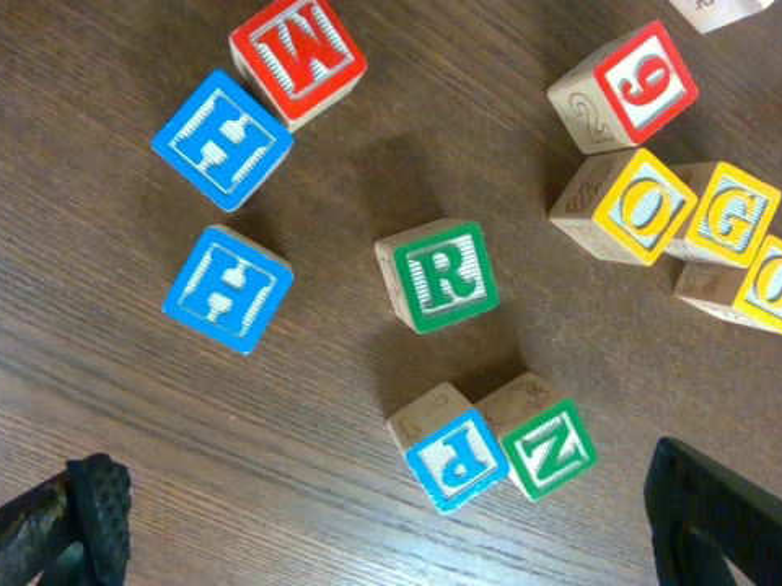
Is it untrue that the green-faced cube at pixel (x=535, y=422) is not left of the blue-faced cube at pixel (x=224, y=140)? Return JSON. -> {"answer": "no"}
If this photo were placed immediately to the left of another photo, would the green-faced cube at pixel (x=535, y=422) be closer to the join than to this photo's outer edge? Return JSON. -> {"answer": "yes"}
With image rows numbered from the top starting at zero, is the row number of the blue-faced cube at pixel (x=224, y=140) larger than that of the green-faced cube at pixel (x=535, y=422)? Return JSON. -> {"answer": "no"}
One person says the blue-faced cube at pixel (x=224, y=140) is left of the red-faced cube at pixel (x=624, y=91) in the camera view; another says right. Which word did the mistaken person use: right or left? Return JSON. -> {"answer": "right"}
If the hand sits mid-frame, which side of it, left or right, has less room to spare because of the red-faced cube at pixel (x=624, y=91)? Return JSON. -> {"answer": "right"}
In OpenGL-style texture coordinates with v = 0 at the bottom of the image, which has the smaller v, the green-faced cube at pixel (x=535, y=422) or the red-faced cube at pixel (x=624, y=91)? Return JSON. -> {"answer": "the green-faced cube"}
